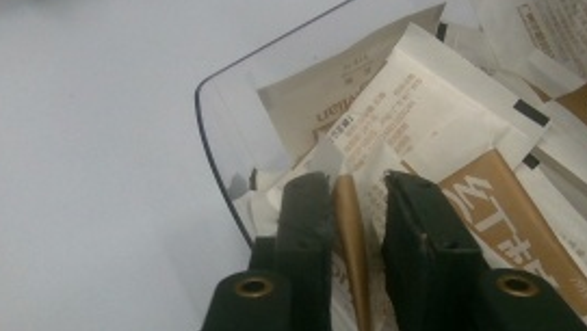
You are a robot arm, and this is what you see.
- distance from camera to point (148,269): 17 centimetres
- real distance point (174,76) to point (551,182): 18 centimetres
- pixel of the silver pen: not in frame
